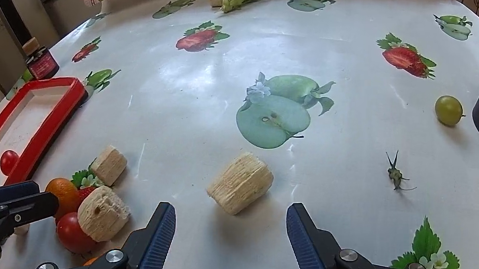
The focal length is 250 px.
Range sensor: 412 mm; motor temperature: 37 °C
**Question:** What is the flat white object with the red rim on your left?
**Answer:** A tray

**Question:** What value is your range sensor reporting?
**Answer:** 412 mm

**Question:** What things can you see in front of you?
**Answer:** Beige chunks, small red, orange and green fruits, a red-rimmed tray, a dark bottle, a green stem-like scrap, a patterned tablecloth

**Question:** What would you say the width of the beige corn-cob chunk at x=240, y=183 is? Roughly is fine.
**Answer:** 0.04 metres

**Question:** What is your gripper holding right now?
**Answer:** Nothing

